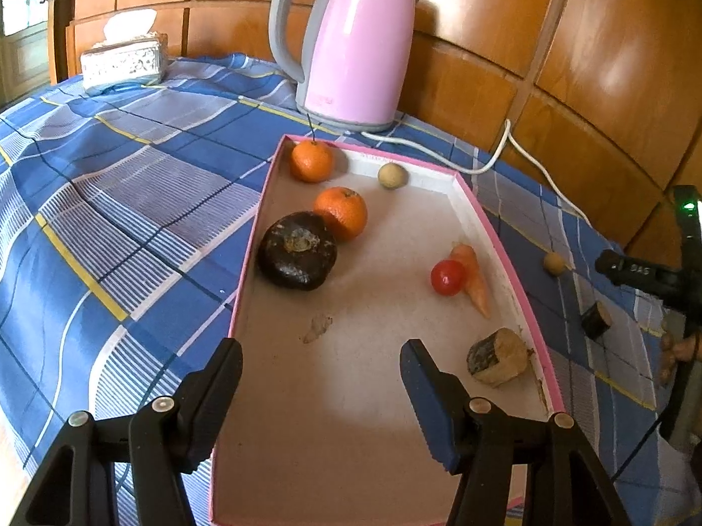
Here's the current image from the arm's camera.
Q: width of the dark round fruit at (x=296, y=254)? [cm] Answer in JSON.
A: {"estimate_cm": 4.5}
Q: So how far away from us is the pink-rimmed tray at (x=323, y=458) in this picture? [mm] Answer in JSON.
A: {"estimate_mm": 125}
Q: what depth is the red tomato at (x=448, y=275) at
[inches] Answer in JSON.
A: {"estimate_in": 7.8}
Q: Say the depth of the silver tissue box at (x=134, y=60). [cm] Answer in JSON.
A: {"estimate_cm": 40.6}
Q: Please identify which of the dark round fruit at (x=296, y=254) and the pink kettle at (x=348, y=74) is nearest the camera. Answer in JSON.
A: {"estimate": "dark round fruit"}
